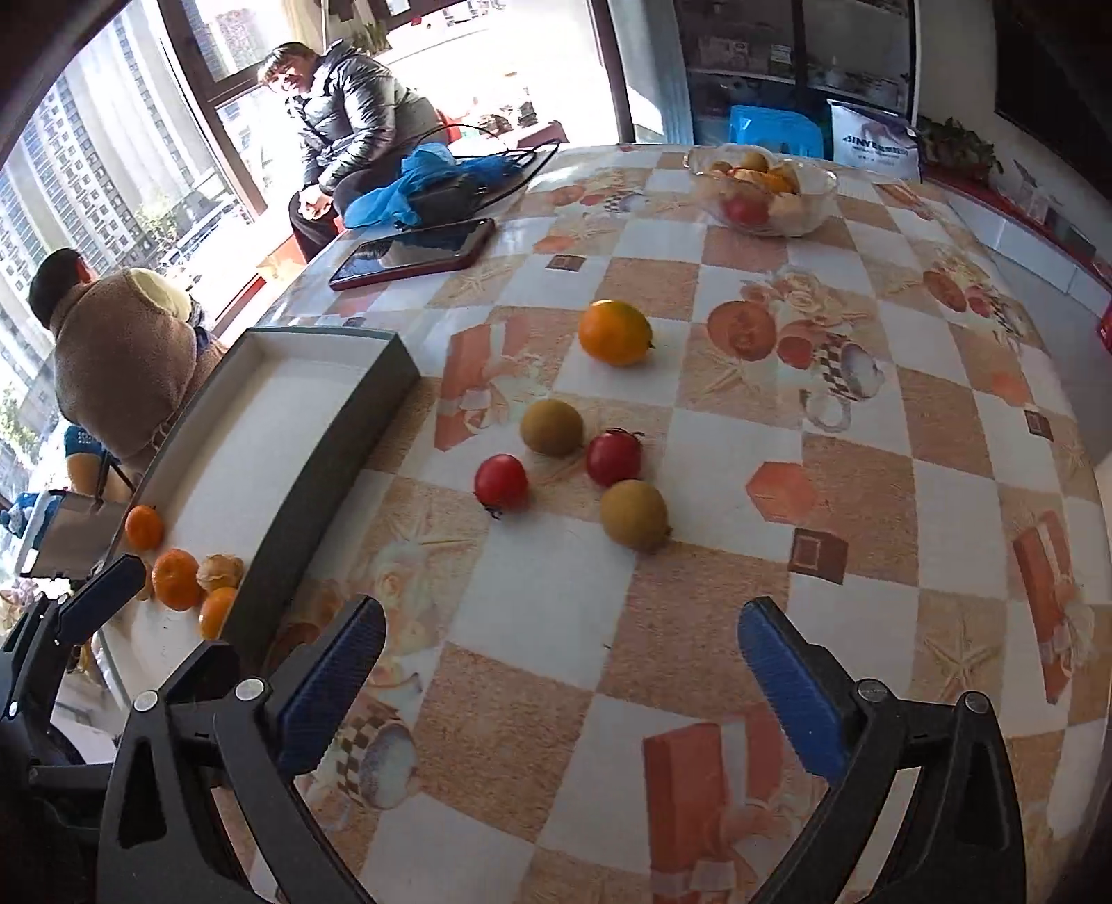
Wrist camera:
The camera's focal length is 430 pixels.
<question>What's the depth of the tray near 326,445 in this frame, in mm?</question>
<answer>Around 189 mm.</answer>
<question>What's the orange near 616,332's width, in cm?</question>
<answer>Around 3.7 cm.</answer>
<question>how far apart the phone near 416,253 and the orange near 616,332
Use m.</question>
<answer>Around 0.238 m.</answer>
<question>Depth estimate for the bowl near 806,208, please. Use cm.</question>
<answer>Around 22.2 cm.</answer>
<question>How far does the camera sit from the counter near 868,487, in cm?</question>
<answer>Around 15.6 cm.</answer>
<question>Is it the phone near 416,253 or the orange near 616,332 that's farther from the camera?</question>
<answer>The phone.</answer>
